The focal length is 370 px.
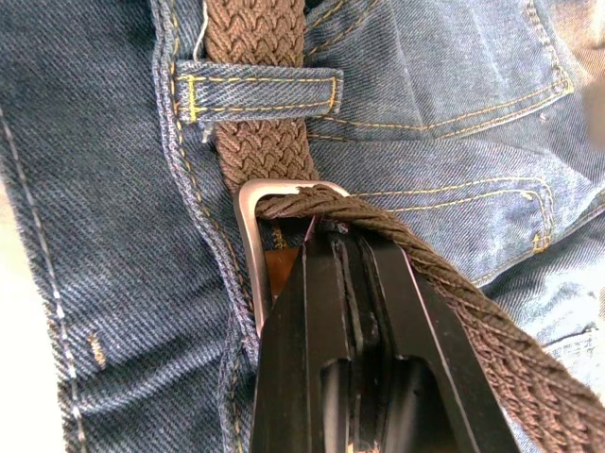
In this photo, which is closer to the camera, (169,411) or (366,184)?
(169,411)

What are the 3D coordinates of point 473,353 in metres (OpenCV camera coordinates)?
(0.027, 0.021, 0.059)

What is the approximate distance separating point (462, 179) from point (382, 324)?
9.1 centimetres

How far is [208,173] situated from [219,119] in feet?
0.046

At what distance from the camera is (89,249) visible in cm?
8.0

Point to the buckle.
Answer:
(253, 247)

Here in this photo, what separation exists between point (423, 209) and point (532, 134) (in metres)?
0.096

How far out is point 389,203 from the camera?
119 millimetres

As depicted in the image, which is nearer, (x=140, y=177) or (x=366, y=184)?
(x=140, y=177)

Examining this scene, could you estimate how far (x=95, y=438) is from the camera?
0.253 ft

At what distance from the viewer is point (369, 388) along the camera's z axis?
6.3cm

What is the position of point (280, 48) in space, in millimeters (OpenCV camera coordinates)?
(-6, -47, 101)

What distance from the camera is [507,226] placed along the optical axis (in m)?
0.146

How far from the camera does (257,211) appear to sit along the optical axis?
0.096 meters

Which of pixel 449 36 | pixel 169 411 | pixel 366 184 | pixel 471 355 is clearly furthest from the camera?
pixel 449 36

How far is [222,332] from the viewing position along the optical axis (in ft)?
0.298

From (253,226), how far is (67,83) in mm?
53

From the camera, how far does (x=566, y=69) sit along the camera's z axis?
20.0cm
